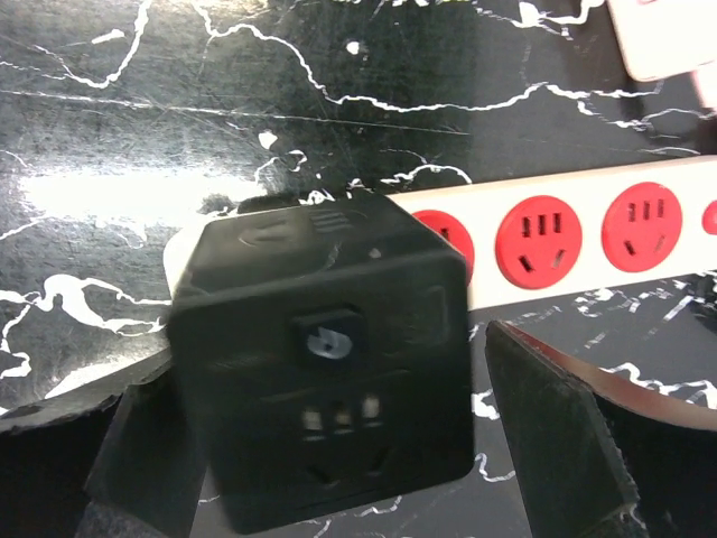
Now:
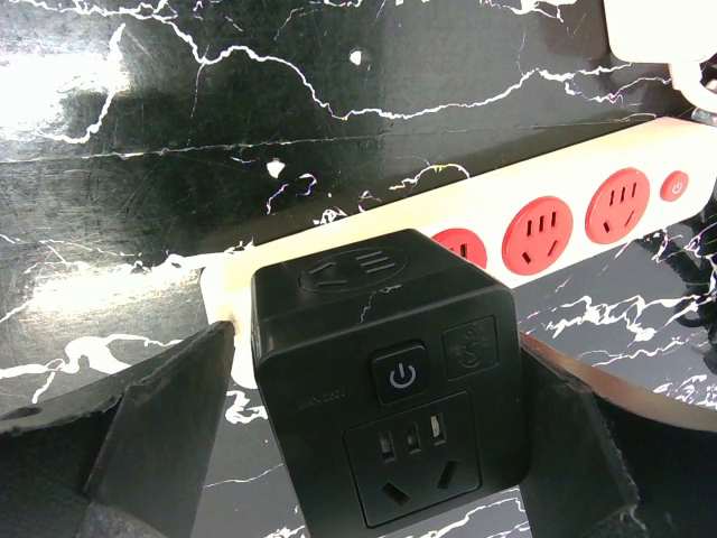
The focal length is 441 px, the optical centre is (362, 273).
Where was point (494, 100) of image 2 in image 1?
[497, 107]
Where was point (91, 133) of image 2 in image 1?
[110, 81]
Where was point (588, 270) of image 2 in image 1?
[629, 329]
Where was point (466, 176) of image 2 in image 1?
[467, 182]
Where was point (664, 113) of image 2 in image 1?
[710, 152]
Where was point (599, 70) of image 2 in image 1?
[619, 93]
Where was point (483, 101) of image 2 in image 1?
[485, 106]
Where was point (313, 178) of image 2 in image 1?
[303, 156]
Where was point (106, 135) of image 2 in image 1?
[122, 84]
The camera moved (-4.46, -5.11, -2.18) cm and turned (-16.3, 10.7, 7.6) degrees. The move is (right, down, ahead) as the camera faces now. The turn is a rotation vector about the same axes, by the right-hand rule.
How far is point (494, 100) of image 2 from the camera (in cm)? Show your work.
Same point in image 1: (497, 107)
Lens distortion: small
Without the rotation = (497, 107) rotated by (16.3, -10.7, -7.6) degrees = (391, -62)
Parallax in y = -62 - 100 = -162 px
Pixels from centre = -62 - 273 = -335 px
Depth = (focal length × move down - pixels from centre × move ahead) / parallax = (441 × (-5.11) - (-335) × (-2.18)) / (-162) = (-2253.51 - 730.3) / (-162) = -2983.81 / (-162) = 18.4 cm
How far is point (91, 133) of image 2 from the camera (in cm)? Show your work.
Same point in image 1: (110, 81)
Lens distortion: small
Without the rotation = (110, 81) rotated by (16.3, -10.7, -7.6) degrees = (-128, -88)
Parallax in y = -88 - 133 = -221 px
Pixels from centre = -88 - 273 = -361 px
Depth = (focal length × move down - pixels from centre × move ahead) / parallax = (441 × (-5.11) - (-361) × (-2.18)) / (-221) = (-2253.51 - 786.98) / (-221) = -3040.49 / (-221) = 13.8 cm
